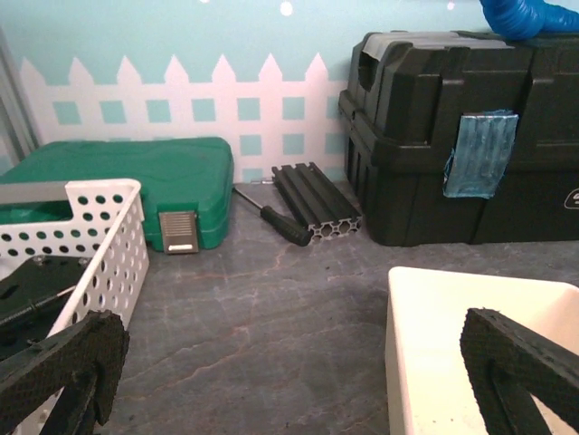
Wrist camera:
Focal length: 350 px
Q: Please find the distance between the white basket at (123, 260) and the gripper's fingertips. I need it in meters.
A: ~0.219 m
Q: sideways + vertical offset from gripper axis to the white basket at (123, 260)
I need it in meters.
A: left by 0.135 m and down by 0.072 m
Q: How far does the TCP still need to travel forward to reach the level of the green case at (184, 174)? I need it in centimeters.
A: ~30.3 cm
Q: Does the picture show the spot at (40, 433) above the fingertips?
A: no
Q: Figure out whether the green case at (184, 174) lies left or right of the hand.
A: left
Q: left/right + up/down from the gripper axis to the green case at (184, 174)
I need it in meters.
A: left by 0.128 m and down by 0.051 m
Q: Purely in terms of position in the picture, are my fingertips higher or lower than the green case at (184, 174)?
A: lower
